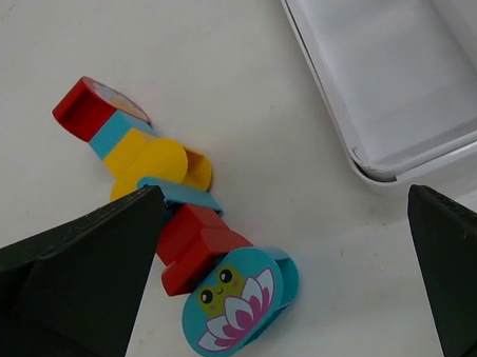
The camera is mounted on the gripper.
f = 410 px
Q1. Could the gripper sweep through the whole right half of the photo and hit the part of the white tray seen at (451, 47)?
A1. Yes.

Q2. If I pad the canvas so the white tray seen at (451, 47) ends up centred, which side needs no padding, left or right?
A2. Left.

